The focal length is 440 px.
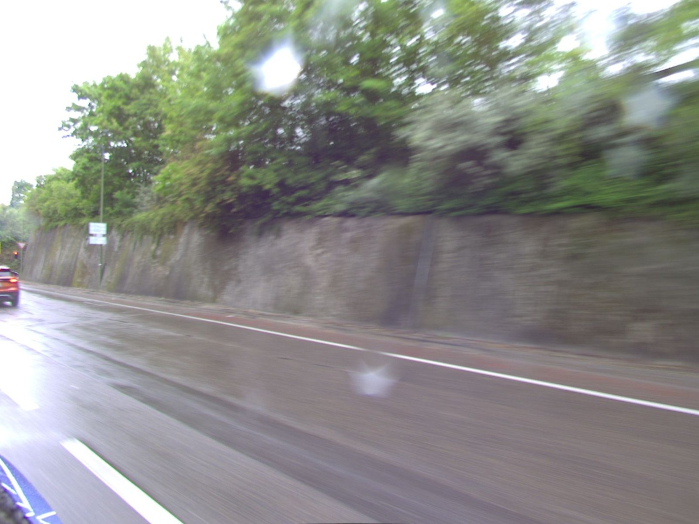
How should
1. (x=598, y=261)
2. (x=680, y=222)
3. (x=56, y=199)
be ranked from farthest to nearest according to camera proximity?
(x=56, y=199)
(x=598, y=261)
(x=680, y=222)

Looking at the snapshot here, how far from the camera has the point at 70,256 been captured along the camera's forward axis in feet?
106

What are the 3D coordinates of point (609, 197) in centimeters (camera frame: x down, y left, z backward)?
(-97, -398, -660)

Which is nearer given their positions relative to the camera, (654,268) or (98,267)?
(654,268)

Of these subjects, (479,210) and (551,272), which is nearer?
(551,272)

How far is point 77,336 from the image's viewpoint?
972cm

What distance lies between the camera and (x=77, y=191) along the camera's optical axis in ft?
95.2

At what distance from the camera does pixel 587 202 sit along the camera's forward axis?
6805 mm

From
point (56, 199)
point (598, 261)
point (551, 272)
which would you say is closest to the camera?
point (598, 261)

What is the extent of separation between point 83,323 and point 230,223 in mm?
5411

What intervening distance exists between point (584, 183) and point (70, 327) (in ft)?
38.9

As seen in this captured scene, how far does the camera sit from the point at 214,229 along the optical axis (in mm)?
15212

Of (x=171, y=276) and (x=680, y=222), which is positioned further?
(x=171, y=276)

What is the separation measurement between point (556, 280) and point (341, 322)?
4844 mm

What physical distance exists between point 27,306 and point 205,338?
8124mm

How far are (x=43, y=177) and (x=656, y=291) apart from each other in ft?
171

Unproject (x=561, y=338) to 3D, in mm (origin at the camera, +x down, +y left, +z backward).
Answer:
(1136, -3231, -6601)

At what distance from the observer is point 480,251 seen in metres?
7.92

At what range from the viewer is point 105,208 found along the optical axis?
2945 centimetres

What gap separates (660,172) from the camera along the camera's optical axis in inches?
251

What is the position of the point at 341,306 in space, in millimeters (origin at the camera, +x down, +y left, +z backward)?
(1013, 171, -10150)

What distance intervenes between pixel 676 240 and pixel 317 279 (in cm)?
742

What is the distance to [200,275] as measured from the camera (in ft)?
52.2
